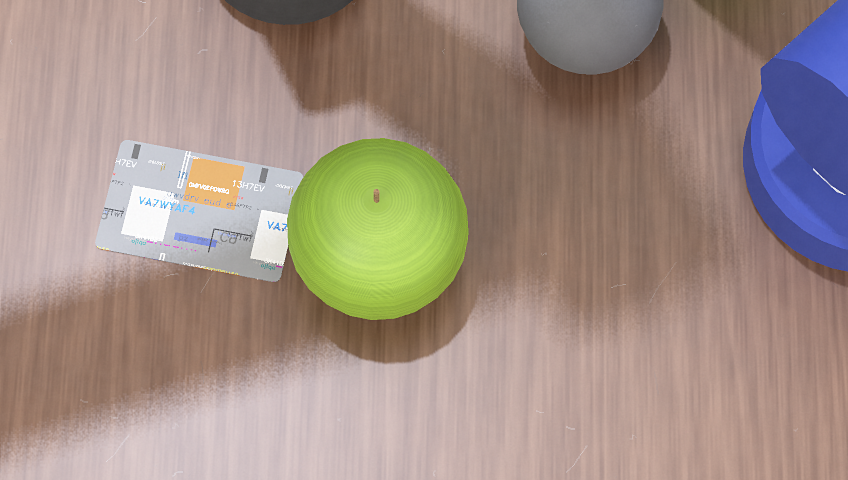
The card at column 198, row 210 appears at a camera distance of 109cm.
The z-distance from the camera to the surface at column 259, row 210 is 109cm.
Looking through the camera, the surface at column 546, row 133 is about 110cm away.
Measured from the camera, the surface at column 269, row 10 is 110cm away.
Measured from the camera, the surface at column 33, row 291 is 107cm away.
